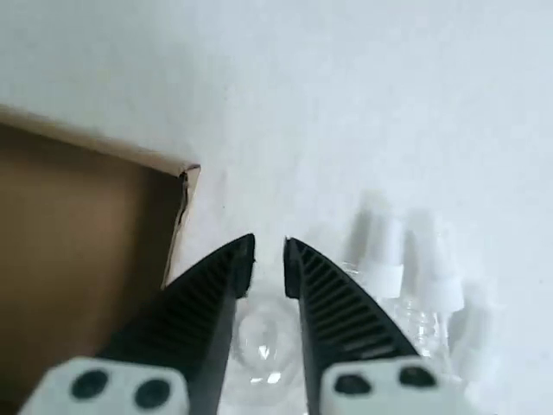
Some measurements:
depth of the point at (x=104, y=126) ... 20 cm.
closer to camera (the point at (x=347, y=294) vs the point at (x=353, y=50)) ... The point at (x=347, y=294).
the point at (x=223, y=145) ↔ the point at (x=353, y=50) distance ... 8 cm.
the point at (x=69, y=239) depth from viewpoint ... 20 cm.
depth of the point at (x=252, y=86) ... 20 cm.
